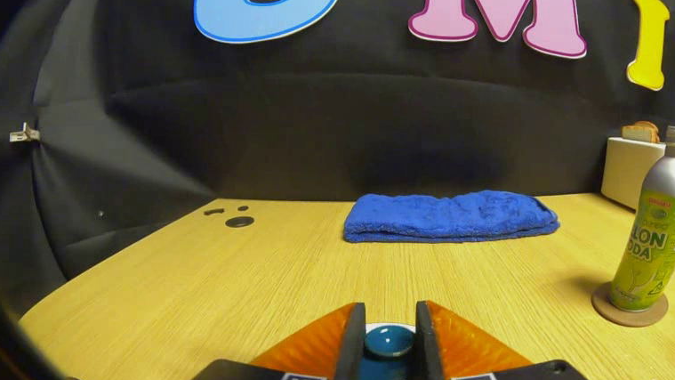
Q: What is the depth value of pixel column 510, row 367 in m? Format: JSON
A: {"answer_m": 0.060}
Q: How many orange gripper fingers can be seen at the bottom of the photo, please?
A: There are two orange gripper fingers.
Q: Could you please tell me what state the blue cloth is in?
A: Folded and lying flat.
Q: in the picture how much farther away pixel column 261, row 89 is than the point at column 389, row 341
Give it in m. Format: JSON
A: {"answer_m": 0.423}
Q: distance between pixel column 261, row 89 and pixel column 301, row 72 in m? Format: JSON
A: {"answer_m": 0.090}
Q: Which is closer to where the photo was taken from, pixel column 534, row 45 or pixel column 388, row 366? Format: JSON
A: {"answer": "pixel column 388, row 366"}
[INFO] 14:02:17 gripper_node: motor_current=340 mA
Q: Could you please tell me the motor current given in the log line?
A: The logged motor current is 340 mA.
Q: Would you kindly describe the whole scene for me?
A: A light wooden table stands in front of a black backdrop decorated with large colourful letters. A blue cloth lies towards the back, with a green melon soda bottle on a round coaster and a cream toaster-like object holding bread on the right. Orange and black gripper fingers are at the bottom, around an object with a round teal top.
